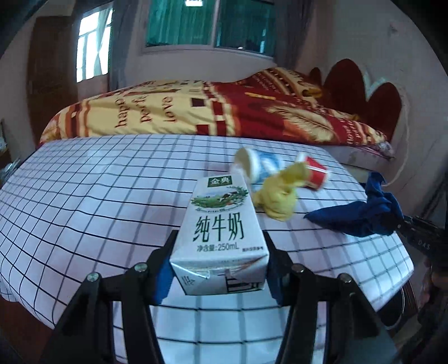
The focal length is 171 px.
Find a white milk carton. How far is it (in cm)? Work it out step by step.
Location: (220, 232)
Edge pixels: (172, 251), (260, 225)
Span in the image = √((260 - 172)² + (251 - 225)²) = 92 px
True span ≈ 5.3 cm
Depth = focal length × true span / span in the image = 171 × 5.3 / 92 = 9.9 cm
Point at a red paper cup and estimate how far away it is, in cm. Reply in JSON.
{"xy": [315, 171], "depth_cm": 30.1}
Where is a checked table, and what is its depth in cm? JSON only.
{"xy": [84, 196], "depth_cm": 25.1}
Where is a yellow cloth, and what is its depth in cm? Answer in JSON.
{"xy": [280, 196], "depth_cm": 23.2}
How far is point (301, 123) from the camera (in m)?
0.541
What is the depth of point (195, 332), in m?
0.126
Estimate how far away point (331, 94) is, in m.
1.129
